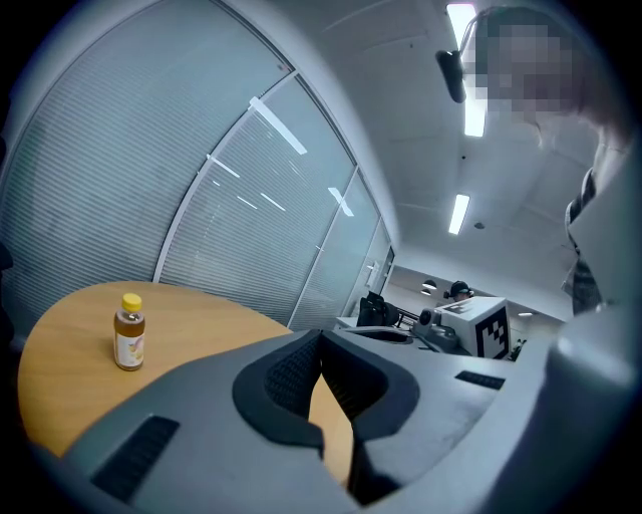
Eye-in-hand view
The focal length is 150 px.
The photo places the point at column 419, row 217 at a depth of 3.34 m.
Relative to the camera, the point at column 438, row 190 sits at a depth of 2.46 m.
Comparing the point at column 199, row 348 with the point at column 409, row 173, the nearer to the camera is the point at column 199, row 348.
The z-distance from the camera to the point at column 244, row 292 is 0.96 m.
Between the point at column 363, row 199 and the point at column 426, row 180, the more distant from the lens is the point at column 426, row 180.
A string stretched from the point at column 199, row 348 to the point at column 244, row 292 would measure 0.63 m.
